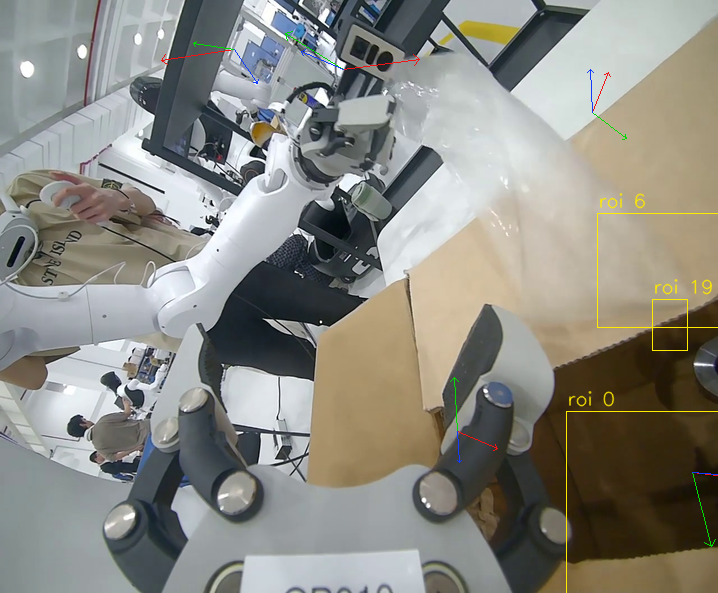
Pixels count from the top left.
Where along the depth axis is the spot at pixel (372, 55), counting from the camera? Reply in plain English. The distance from the camera to the spot at pixel (372, 55) is 241 millimetres.
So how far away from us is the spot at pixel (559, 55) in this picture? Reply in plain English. Seen from the camera, the spot at pixel (559, 55) lies at a depth of 349 millimetres.
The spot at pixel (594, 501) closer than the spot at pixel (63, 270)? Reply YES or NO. YES
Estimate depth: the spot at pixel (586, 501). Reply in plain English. The spot at pixel (586, 501) appears at a camera distance of 199 millimetres.
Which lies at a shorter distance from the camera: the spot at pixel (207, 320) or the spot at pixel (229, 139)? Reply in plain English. The nearer to the camera, of the spot at pixel (207, 320) and the spot at pixel (229, 139), is the spot at pixel (207, 320).
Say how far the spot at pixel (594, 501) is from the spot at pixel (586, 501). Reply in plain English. The spot at pixel (586, 501) lies at a distance from the spot at pixel (594, 501) of about 6 millimetres.
